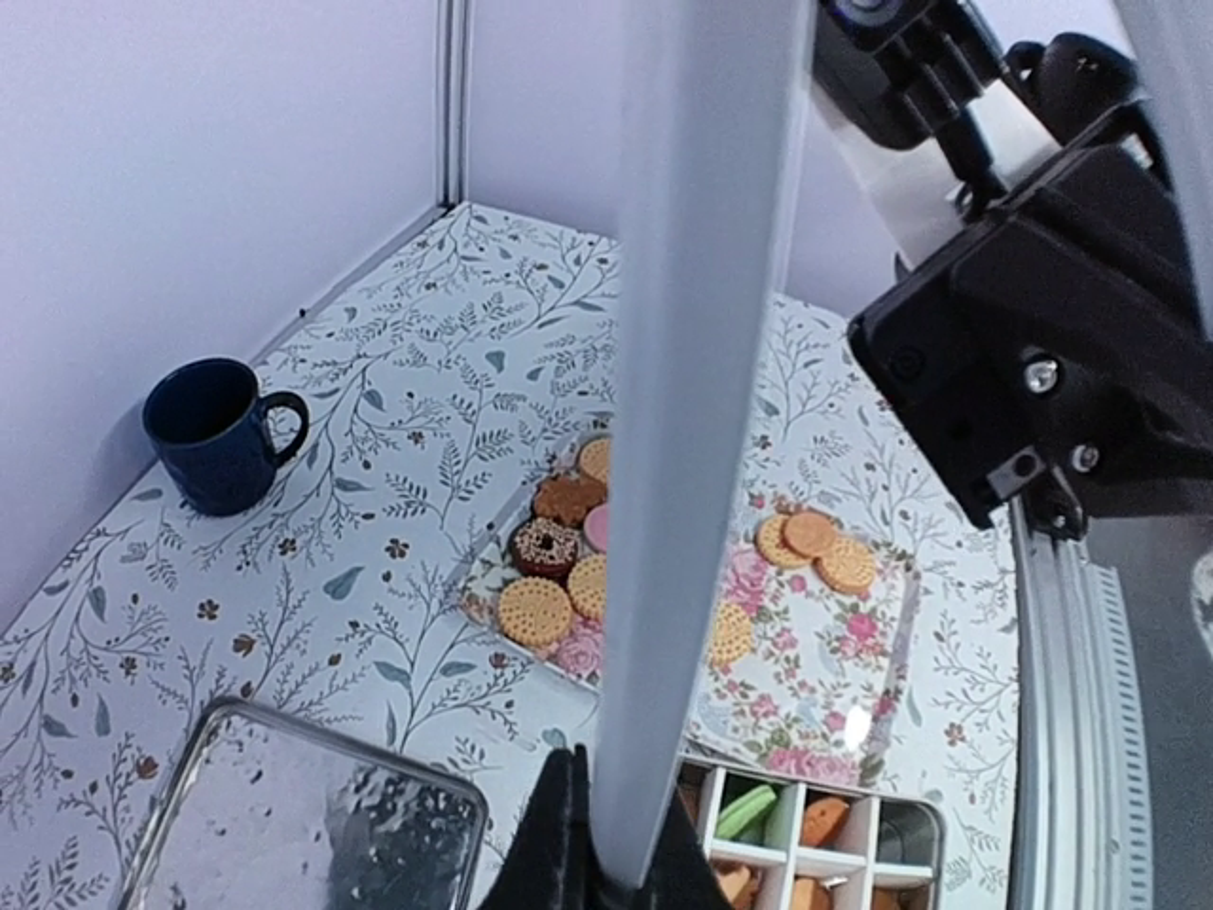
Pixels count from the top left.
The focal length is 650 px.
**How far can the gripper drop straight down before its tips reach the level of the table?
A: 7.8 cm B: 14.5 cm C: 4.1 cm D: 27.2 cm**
D

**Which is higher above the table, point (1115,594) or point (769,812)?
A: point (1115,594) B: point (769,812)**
B

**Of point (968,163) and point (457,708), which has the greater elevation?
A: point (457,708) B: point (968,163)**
B

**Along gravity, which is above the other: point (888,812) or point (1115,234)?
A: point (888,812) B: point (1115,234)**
B

